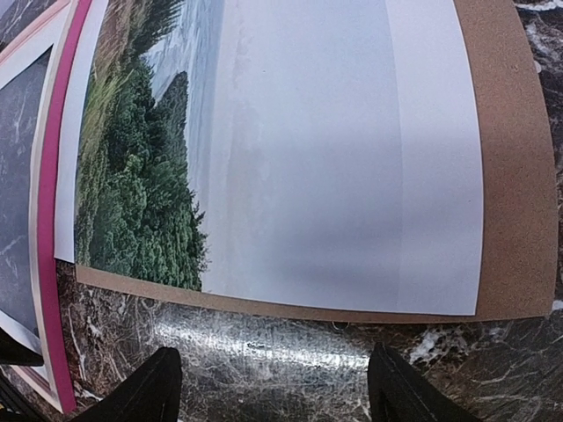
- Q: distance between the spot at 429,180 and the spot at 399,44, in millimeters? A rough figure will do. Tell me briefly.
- The distance of the spot at 429,180 from the spot at 399,44 is about 69 mm.
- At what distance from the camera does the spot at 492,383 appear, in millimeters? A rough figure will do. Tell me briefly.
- The depth of the spot at 492,383 is 105 mm.
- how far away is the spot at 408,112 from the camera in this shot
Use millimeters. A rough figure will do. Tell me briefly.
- The estimated depth of the spot at 408,112 from the camera is 123 mm.
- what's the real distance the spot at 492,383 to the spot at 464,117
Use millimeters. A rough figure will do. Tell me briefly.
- Going straight from the spot at 492,383 to the spot at 464,117 covers 131 mm.
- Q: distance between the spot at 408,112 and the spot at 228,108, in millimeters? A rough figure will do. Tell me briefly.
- The spot at 408,112 and the spot at 228,108 sit about 92 mm from each other.
